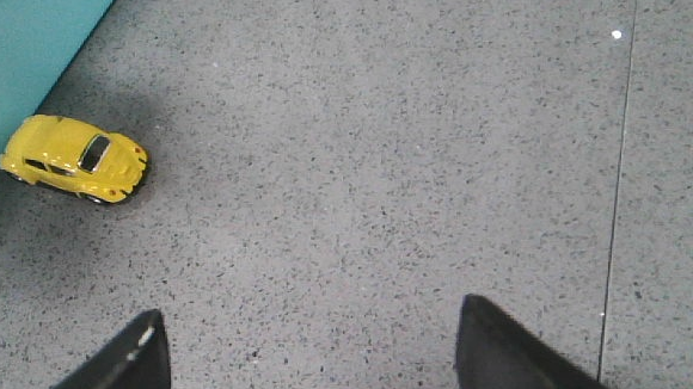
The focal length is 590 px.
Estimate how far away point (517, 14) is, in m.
0.397
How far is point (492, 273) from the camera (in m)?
0.311
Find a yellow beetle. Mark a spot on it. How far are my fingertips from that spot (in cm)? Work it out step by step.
Where the fingertips would meet: at (322, 348), depth ≈ 11.7 cm
Yellow beetle: at (65, 153), depth ≈ 37.0 cm
Ahead = object depth - fingertip depth = 37.0 - 11.7 = 25.3 cm
Right of the fingertips ≈ -15.4 cm
Down from the fingertips ≈ -5.3 cm
Distance = √(ahead² + right² + down²) = √(25.3² + (-15.4)² + (-5.3)²) = 30.1 cm
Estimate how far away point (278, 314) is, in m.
0.326
